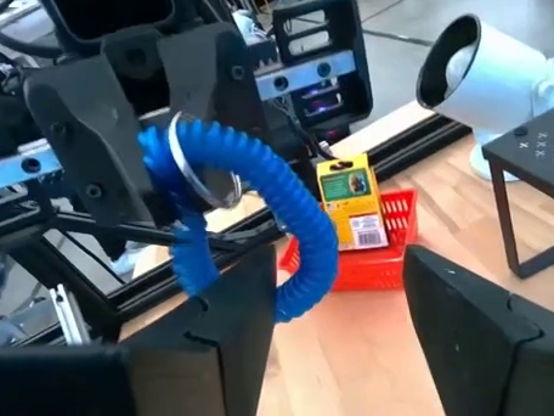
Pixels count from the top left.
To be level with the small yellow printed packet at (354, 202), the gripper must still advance 355 millimetres.
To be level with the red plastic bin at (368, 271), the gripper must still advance 268 millimetres.
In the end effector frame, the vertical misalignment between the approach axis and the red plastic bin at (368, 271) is 167 millimetres down.
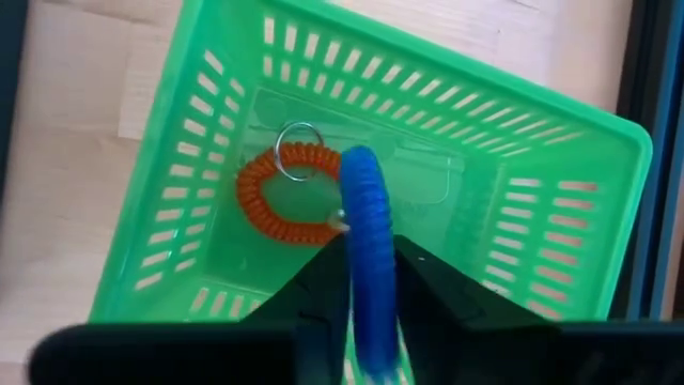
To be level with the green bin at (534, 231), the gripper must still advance 35 millimetres.
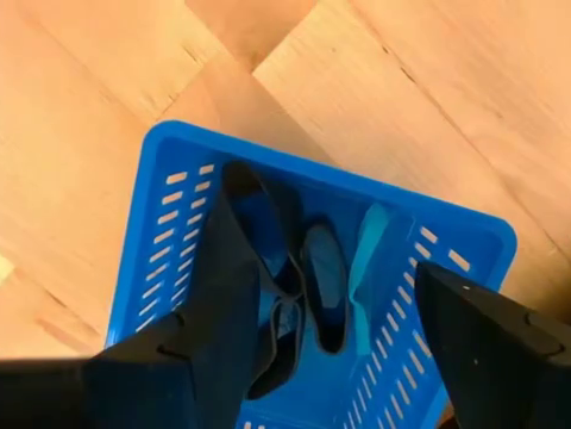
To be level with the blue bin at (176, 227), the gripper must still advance 34 millimetres.
